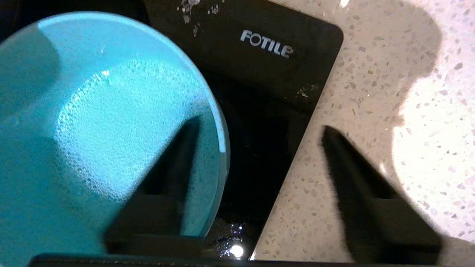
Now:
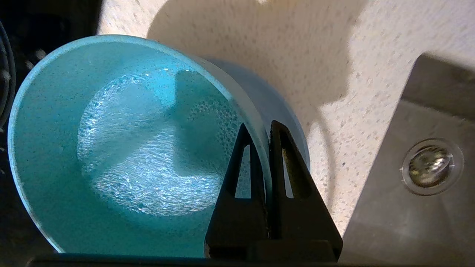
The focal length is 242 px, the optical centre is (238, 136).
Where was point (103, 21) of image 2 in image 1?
[304, 167]
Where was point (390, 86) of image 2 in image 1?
out of view
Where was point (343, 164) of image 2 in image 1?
out of view
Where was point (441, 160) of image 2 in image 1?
out of view
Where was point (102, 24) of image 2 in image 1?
[301, 171]
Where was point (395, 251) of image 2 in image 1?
out of view
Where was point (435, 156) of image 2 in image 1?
out of view
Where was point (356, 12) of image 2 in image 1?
out of view
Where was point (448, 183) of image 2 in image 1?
out of view
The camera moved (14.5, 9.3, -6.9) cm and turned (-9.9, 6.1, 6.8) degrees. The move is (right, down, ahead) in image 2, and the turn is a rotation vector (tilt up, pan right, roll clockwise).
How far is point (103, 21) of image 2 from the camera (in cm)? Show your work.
Match in image 1: (304, 167)
Lens distortion: small
Without the rotation = (304, 167) rotated by (9.9, -6.1, -6.8) degrees = (277, 119)
Disparity in x = 277 - 103 = 174 px
Pixels from centre = 277 - 238 = 39 px
Depth = (focal length × move right - pixels from centre × move ahead) / disparity = (242 × 14.5 - 39 × (-6.9)) / 174 = (3509 - (-269.1)) / 174 = 3778.1 / 174 = 21.7 cm
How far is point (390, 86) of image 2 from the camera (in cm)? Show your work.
Match in image 1: out of view, so can't triangulate
Estimated depth ≈ 23.4 cm
